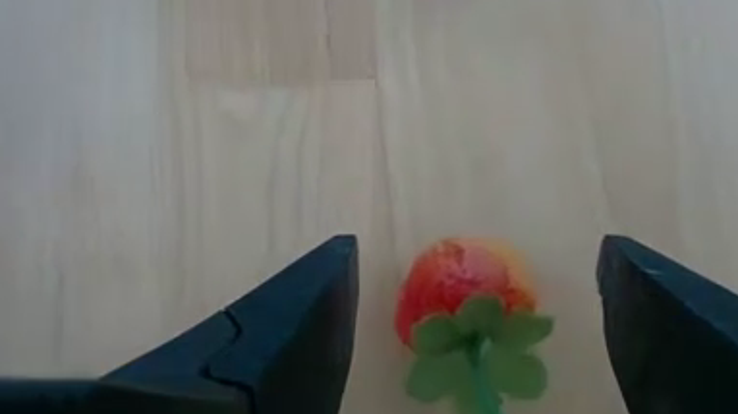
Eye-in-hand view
- Determine how far the end effector tips are from the small red strawberry @ (460,287). Use centimeters. Number only.
= 0.6
- What two moves in the plane perpendicular to the gripper's axis would put the TCP in line with the green leafy stem @ (485,372)? Use centimeters. Number only. Use signs: + is right and down.
= (0.4, 2.0)
